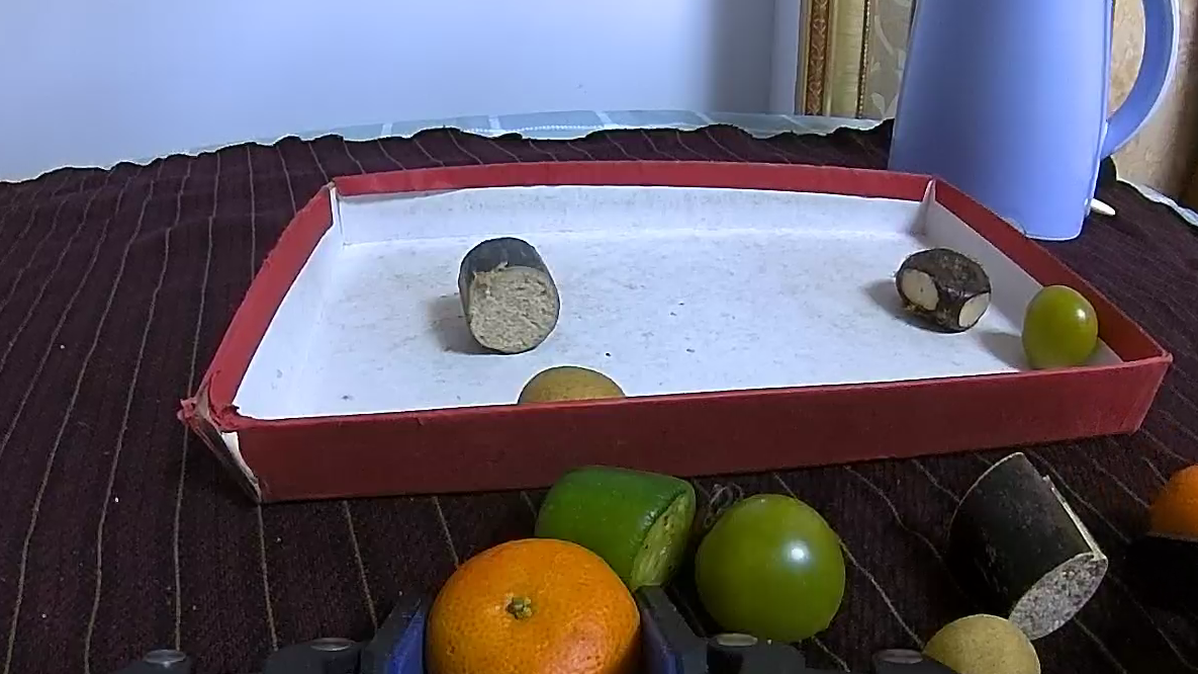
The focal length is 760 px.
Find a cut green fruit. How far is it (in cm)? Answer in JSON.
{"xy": [631, 519], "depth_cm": 15.9}
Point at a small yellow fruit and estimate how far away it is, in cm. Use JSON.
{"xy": [985, 647], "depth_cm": 13.0}
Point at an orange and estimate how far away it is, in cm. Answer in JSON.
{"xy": [530, 628], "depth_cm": 12.5}
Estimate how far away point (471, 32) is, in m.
0.78
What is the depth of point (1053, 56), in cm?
33.8
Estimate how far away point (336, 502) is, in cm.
20.4
